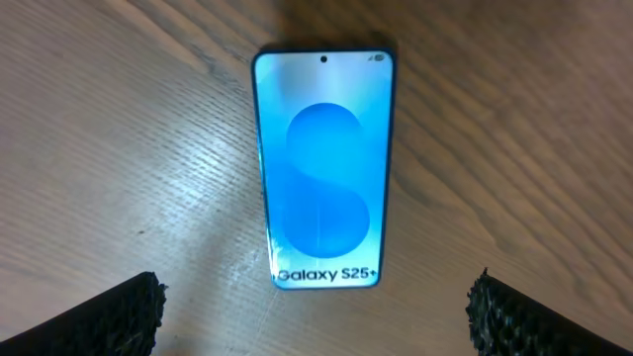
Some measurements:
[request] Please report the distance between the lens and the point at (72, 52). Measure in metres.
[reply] 0.164 m.
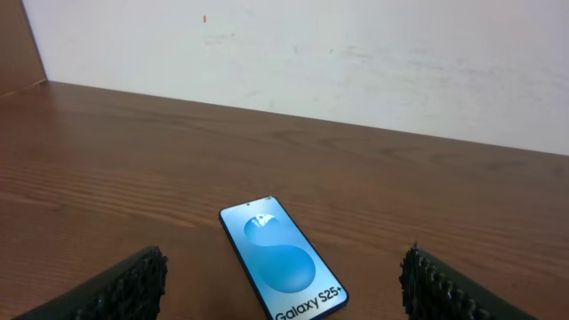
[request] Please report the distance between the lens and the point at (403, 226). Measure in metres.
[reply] 0.361 m.
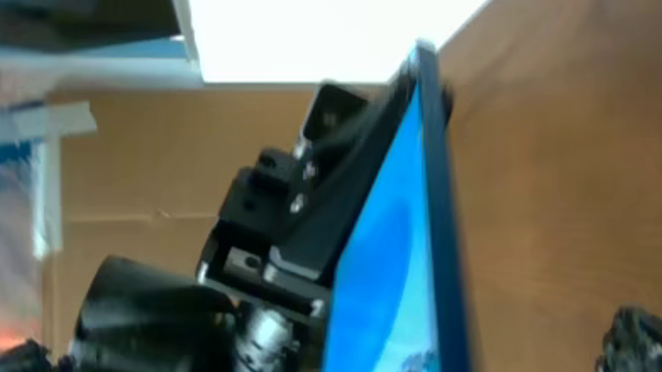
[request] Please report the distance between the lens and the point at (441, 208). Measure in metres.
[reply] 0.125 m.
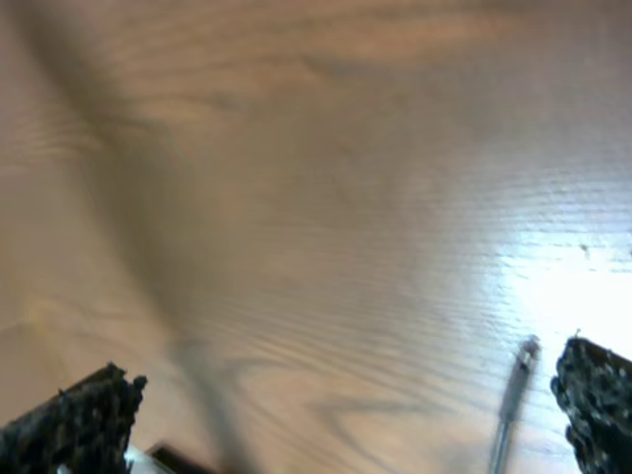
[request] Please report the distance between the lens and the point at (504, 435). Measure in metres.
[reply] 0.207 m.
